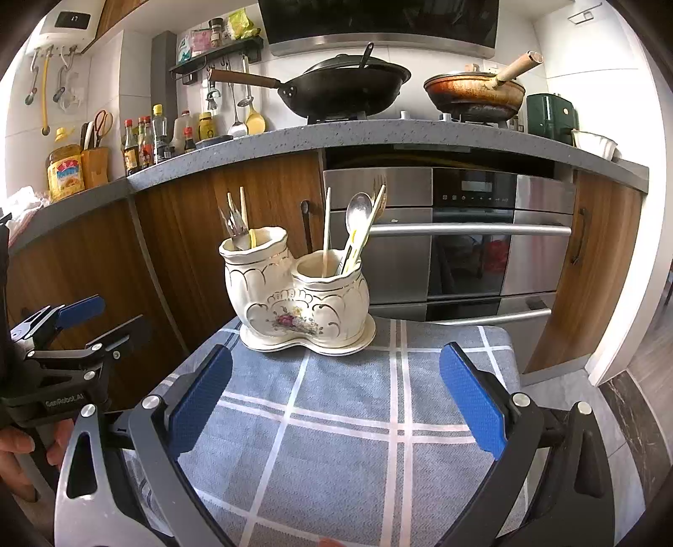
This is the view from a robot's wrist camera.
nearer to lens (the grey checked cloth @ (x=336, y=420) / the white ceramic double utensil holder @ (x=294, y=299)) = grey checked cloth
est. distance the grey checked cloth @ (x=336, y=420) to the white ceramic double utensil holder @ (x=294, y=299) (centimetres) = 13.9
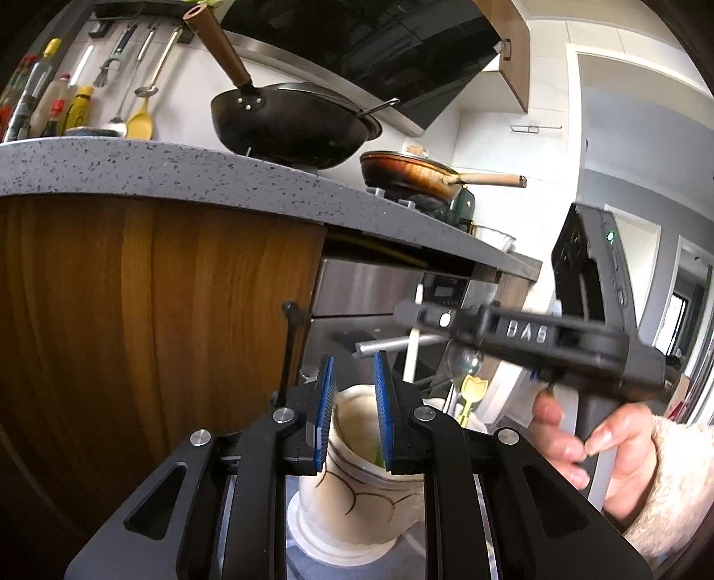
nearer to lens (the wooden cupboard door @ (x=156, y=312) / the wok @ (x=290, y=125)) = wooden cupboard door
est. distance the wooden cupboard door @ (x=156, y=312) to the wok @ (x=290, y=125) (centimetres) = 35.9
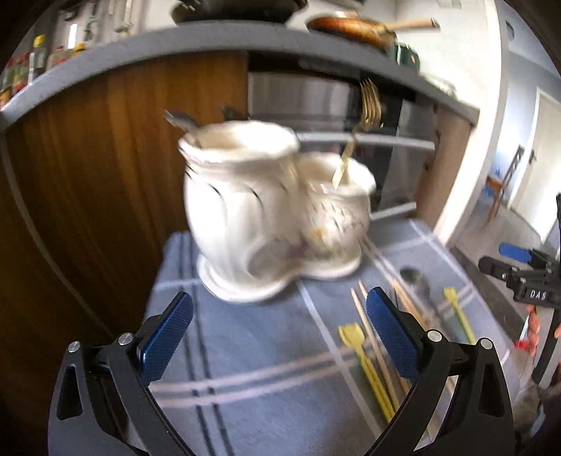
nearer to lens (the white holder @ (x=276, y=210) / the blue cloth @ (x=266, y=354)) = white holder
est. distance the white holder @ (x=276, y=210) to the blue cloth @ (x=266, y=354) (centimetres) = 12.6
